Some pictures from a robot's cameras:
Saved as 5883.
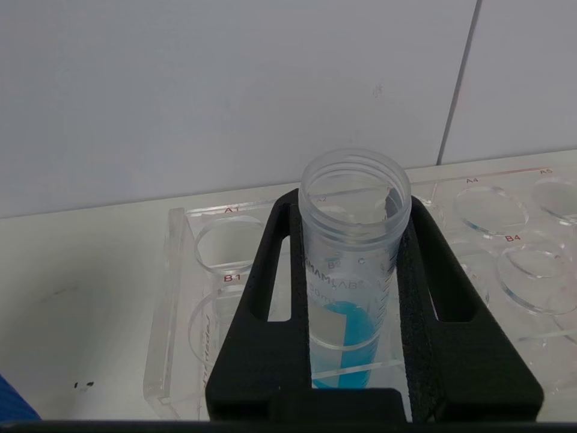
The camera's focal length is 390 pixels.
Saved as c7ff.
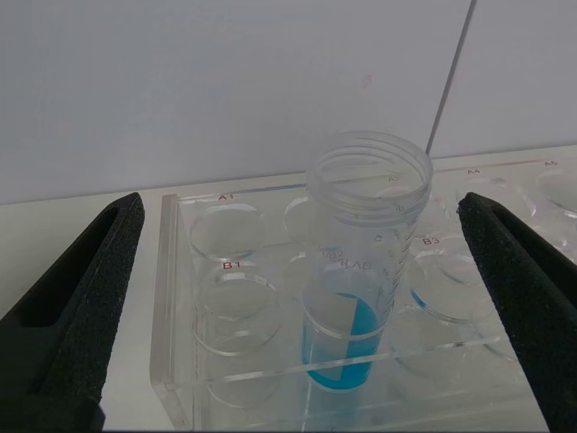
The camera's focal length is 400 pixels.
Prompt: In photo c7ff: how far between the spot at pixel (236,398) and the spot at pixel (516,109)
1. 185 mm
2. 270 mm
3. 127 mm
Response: 2. 270 mm

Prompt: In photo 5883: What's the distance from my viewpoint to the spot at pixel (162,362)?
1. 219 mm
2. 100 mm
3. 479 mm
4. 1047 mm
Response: 1. 219 mm

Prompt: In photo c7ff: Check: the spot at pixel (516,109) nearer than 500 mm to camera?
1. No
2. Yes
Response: 2. Yes

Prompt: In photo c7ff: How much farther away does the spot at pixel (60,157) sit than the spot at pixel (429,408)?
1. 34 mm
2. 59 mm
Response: 2. 59 mm

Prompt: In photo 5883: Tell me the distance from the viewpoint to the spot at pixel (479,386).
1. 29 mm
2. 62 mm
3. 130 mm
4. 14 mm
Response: 2. 62 mm

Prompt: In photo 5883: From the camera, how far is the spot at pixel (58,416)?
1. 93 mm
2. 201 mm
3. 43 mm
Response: 2. 201 mm

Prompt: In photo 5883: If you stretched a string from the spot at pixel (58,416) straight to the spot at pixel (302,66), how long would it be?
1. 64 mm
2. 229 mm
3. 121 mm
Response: 2. 229 mm

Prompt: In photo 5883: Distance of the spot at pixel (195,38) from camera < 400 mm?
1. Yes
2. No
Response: 1. Yes

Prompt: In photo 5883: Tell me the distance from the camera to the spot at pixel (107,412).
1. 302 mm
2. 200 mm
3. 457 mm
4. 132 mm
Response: 2. 200 mm

